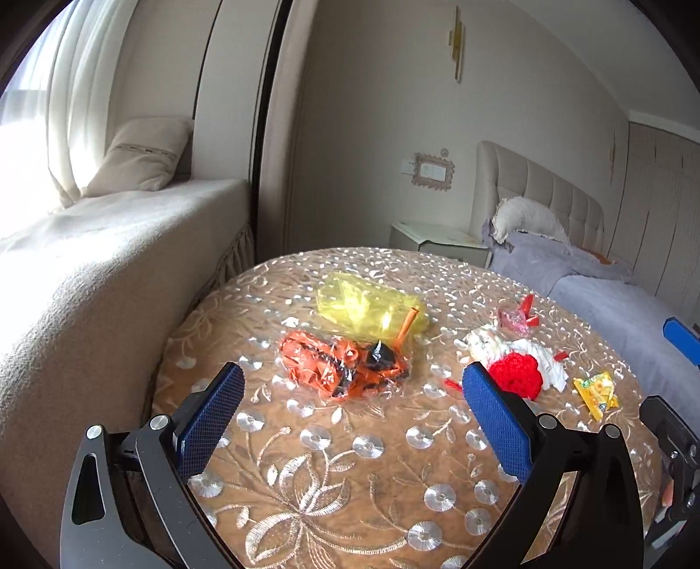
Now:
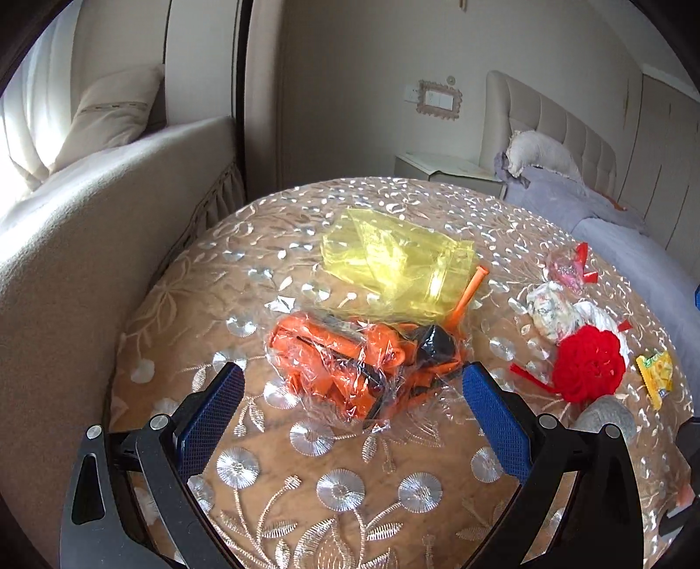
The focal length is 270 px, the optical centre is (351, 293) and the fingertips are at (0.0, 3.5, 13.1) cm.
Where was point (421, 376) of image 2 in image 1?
[370, 373]
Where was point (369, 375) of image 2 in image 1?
[337, 363]
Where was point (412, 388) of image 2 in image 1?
[365, 381]
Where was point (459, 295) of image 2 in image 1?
[400, 326]
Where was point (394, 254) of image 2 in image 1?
[362, 302]
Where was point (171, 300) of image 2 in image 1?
[208, 322]
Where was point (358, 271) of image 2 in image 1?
[339, 313]
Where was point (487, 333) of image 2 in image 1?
[430, 360]
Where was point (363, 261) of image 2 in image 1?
[342, 307]
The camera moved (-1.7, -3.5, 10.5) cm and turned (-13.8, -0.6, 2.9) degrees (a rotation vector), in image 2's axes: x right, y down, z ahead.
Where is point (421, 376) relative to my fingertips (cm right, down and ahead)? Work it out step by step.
Match in image 1: (370, 373)
Lens distortion: small
With the camera's turn undone = (370, 373) rotated by (13.8, 0.6, -2.9) degrees = (374, 305)
Shift in y = 305 − 376 = -71 px
Pixels from centre = 305 − 293 = 12 px
Depth = (focal length × move down − pixels from centre × move ahead) / shift = (270 × (-3.5) − 12 × 10.5) / (-71) = (-945 − 126) / (-71) = -1071 / (-71) = 15.1 cm
Right of the camera ≈ 4.1 cm
Down from the camera ≈ 4.9 cm
From the fingertips = (right, down, depth) − fingertips = (4.1, 4.9, 15.1) − (0.0, 3.5, 13.1) = (4.1, 1.4, 2.0) cm
Is that point where the fingertips would close? no
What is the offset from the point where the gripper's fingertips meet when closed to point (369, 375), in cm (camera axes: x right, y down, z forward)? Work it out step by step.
Match in image 1: (337, 363)
Lens distortion: small
With the camera's turn undone = (337, 363) rotated by (13.8, 0.6, -2.9) degrees = (342, 297)
Shift in y = 297 − 375 = -78 px
Pixels from centre = 297 − 293 = 4 px
Depth = (focal length × move down − pixels from centre × move ahead) / shift = (270 × (-3.5) − 4 × 10.5) / (-78) = (-945 − 42) / (-78) = -987 / (-78) = 12.7 cm
Right of the camera ≈ 0.9 cm
Down from the camera ≈ 4.0 cm
From the fingertips = (right, down, depth) − fingertips = (0.9, 4.0, 12.7) − (0.0, 3.5, 13.1) = (0.9, 0.5, -0.4) cm
Is that point where the fingertips would close? yes
